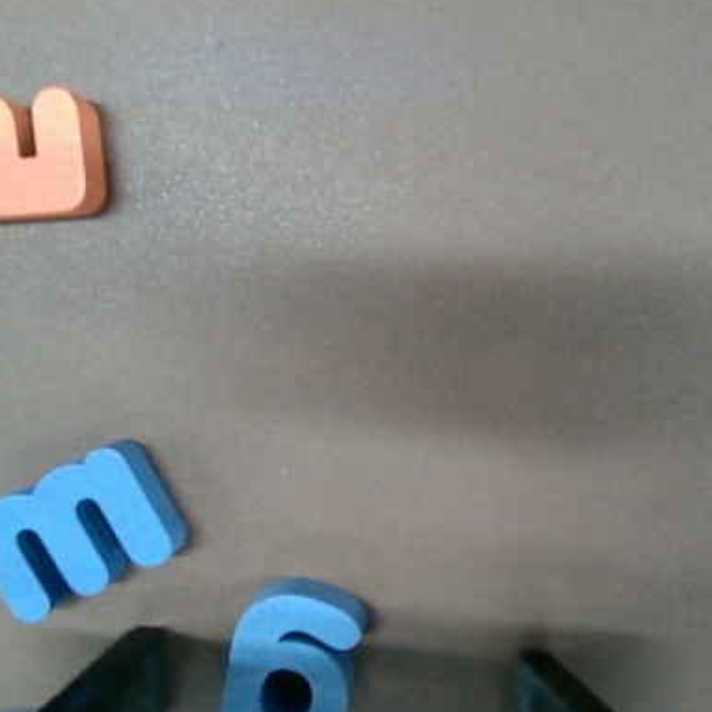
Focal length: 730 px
Where is the blue letter at pixel column 58, row 537 relative to my fingertips, in my own frame? Tell me briefly.
Answer: 5.1 centimetres to the left, 3.9 centimetres up and 2.7 centimetres back.
